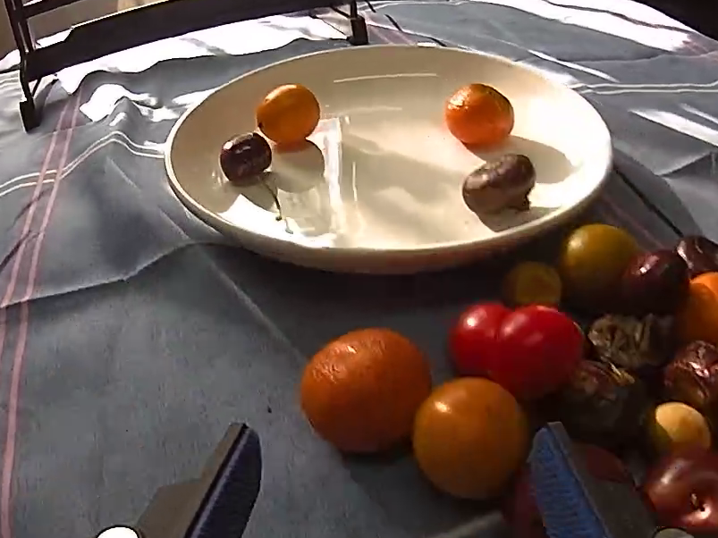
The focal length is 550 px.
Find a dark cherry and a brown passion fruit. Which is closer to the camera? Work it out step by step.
Dark cherry: at (247, 156), depth ~ 29.5 cm
Brown passion fruit: at (497, 183), depth ~ 25.5 cm
Comparison: 25.5 < 29.5
Closer to the camera: brown passion fruit
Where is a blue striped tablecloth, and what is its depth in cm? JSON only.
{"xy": [44, 356], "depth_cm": 21.6}
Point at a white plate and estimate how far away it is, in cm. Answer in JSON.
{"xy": [580, 132], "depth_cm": 31.1}
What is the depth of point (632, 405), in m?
0.17
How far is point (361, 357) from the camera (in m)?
0.17
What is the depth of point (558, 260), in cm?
22.5
